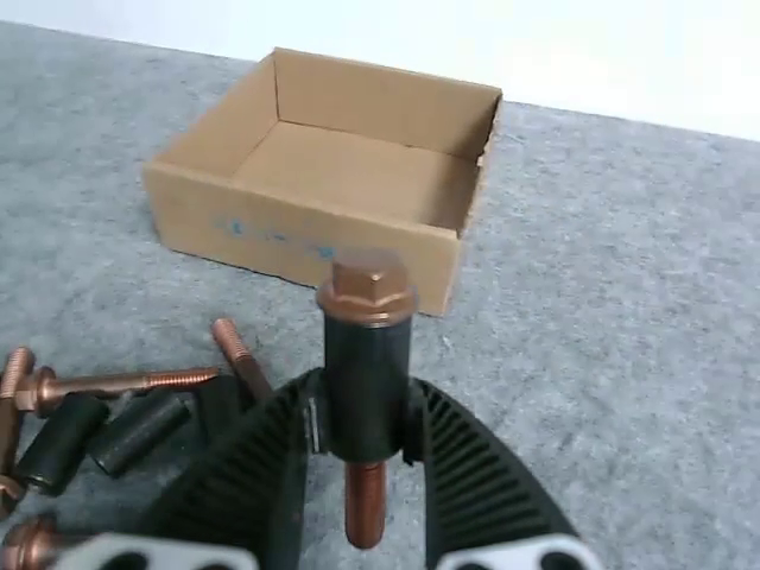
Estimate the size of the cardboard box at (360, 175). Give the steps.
Real span ≈ 16.6 cm
Endpoints: (182, 134), (471, 202)
Span in the image = √((471 - 182)² + (202 - 134)²) = 297 px
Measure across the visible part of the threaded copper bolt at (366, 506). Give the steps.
Real span ≈ 1.0 cm
Endpoints: (344, 506), (385, 506)
Span in the image = 385 - 344 = 41 px
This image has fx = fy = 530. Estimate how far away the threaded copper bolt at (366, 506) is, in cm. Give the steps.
Depth = focal length · real span / span in the image = 530 · 1.0 / 41 = 12.9 cm
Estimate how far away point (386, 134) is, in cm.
36.4
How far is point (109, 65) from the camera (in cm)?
42.2
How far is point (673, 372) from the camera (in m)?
0.248
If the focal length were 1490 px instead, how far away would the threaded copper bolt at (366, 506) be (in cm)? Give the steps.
Depth = focal length · real span / span in the image = 1490 · 1.0 / 41 = 36.3 cm
